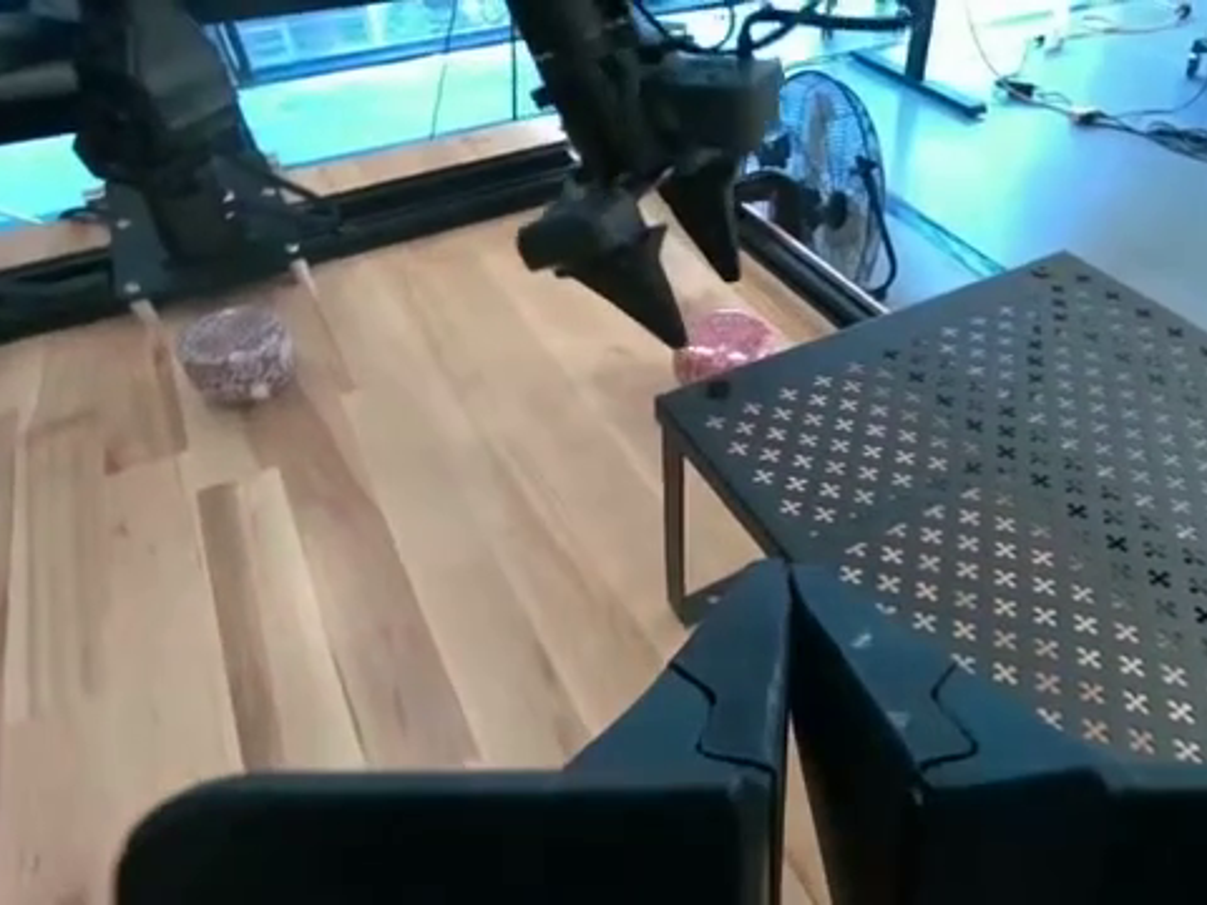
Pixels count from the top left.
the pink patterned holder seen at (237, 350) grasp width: 62 millimeters
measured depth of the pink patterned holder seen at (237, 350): 490 millimeters
